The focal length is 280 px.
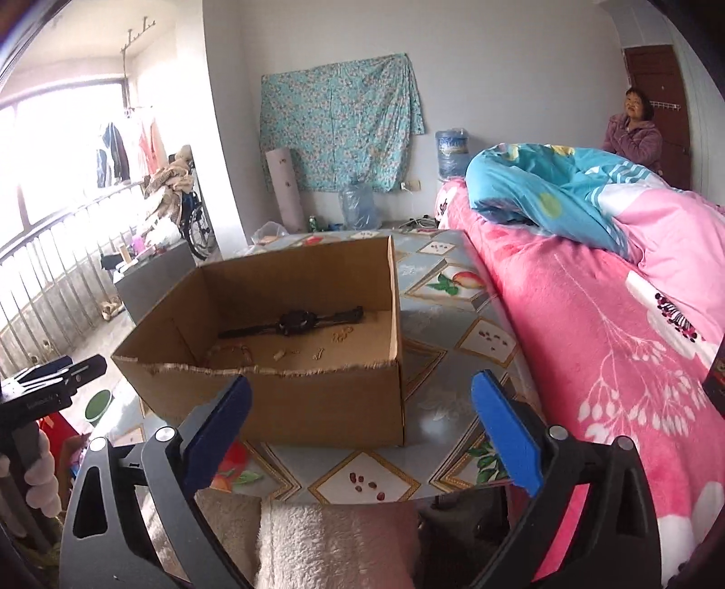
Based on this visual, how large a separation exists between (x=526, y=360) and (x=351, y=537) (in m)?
0.268

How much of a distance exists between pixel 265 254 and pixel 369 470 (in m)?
0.297

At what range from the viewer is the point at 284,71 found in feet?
5.493

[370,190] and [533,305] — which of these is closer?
[533,305]

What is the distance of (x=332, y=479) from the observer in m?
0.204

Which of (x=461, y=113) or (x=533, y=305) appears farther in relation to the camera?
(x=461, y=113)

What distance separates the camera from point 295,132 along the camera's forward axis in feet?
6.461

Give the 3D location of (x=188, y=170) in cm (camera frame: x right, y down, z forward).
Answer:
(-143.8, -109.0, 183.8)

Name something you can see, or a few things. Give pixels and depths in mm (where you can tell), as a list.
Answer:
- person [632, 132]
- pink floral blanket [612, 340]
- box [317, 408]: 191 mm

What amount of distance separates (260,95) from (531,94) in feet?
7.435

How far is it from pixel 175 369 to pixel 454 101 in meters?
2.360

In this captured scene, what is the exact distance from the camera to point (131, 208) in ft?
6.594

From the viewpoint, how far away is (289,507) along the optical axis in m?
0.194

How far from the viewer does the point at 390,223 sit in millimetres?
2261

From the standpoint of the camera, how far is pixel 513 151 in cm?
55.5

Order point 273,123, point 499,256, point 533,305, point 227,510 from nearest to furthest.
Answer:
1. point 227,510
2. point 533,305
3. point 499,256
4. point 273,123

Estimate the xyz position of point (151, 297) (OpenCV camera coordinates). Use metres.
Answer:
(-1.264, -0.018, 1.351)

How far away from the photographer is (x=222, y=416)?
81 mm
